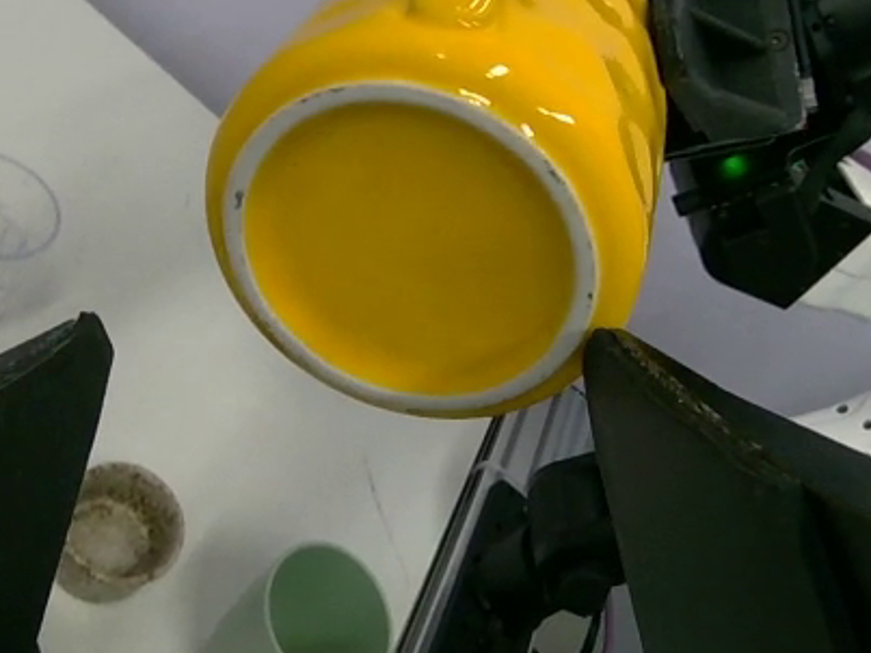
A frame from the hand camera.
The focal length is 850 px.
In a camera frame with z pointing forward, is the z-offset from the yellow mug to the pale green tumbler positive or negative? Positive
Sorting the yellow mug and the pale green tumbler by pixel row counted from the top, smallest first, which ends up first in the list: the yellow mug or the pale green tumbler? The yellow mug
Would a stick that only spans the distance from the camera to the yellow mug be long enough to touch the pale green tumbler from the camera? No
Suppose the image is rotated 180 degrees. Which of the pale green tumbler or the yellow mug would end up nearer the bottom edge? The yellow mug
